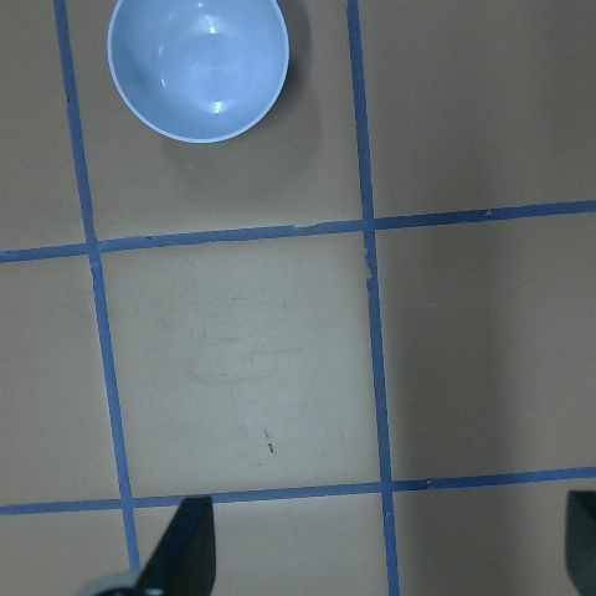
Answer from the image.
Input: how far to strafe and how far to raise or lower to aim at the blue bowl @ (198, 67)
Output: left by 13.2 cm, up by 21.1 cm
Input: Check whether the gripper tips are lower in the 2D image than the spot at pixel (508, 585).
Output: no
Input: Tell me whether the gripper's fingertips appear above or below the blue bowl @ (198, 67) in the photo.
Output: below
